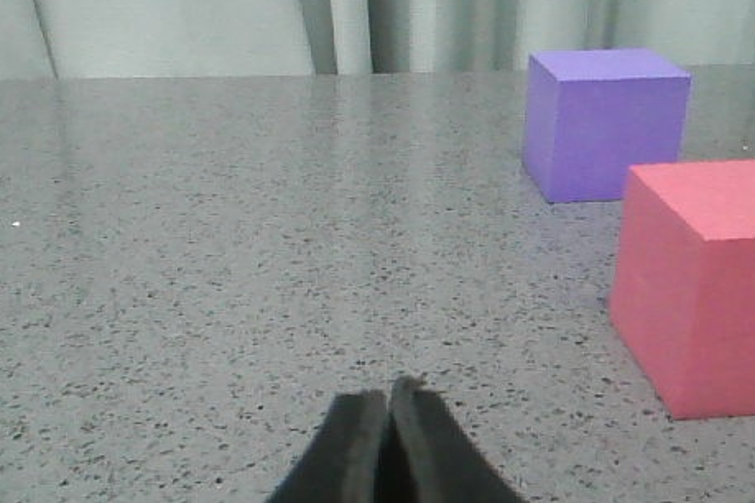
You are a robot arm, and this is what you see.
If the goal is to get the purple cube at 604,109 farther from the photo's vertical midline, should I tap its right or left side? left
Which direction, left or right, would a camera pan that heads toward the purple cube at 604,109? right
